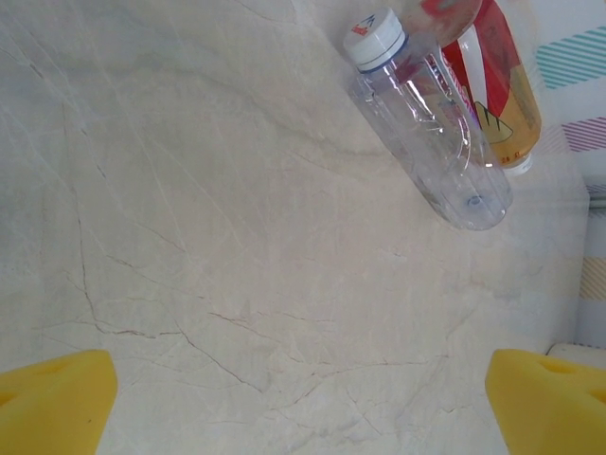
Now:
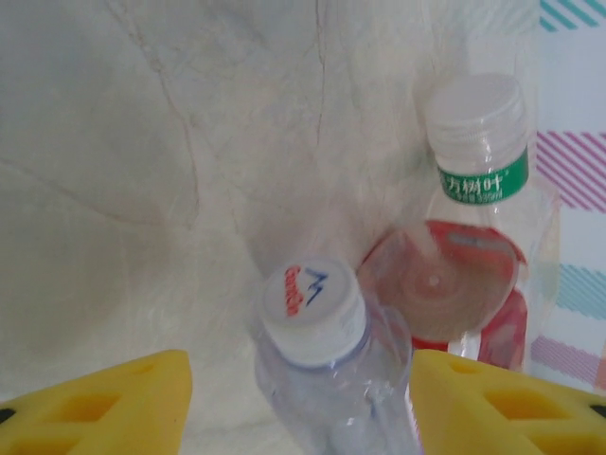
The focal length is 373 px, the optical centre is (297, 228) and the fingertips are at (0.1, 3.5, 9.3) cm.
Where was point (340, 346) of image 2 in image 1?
[393, 41]
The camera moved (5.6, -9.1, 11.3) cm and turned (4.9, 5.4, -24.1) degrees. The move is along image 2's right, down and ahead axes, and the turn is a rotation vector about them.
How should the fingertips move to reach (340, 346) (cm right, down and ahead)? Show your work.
Same point in image 1: (393, 41)
Lens distortion: small
Corrected for the turn = (393, 41) rotated by (-4.9, -5.4, 24.1) degrees = (412, 127)
Shift in y = 127 - 346 = -219 px
Pixels from centre = 127 - 228 = -101 px
Depth = (focal length * move down - pixels from centre * move ahead) / shift = (373 * (-9.1) - (-101) * 11.3) / (-219) = (-3394.3 - (-1141.3)) / (-219) = -2253 / (-219) = 10.3 cm
Right of the camera = (x - centre x) * depth / focal length = (340 - 297) * 10.3 / 373 = 1.2 cm
Down from the camera = (y - centre y) * depth / focal length = (346 - 228) * 10.3 / 373 = 3.3 cm
Offset = (right, down, depth) - fingertips = (1.2, 3.3, 10.3) - (0.1, 3.5, 9.3) = (1.1, -0.2, 1.0) cm
Between the fingers? maybe
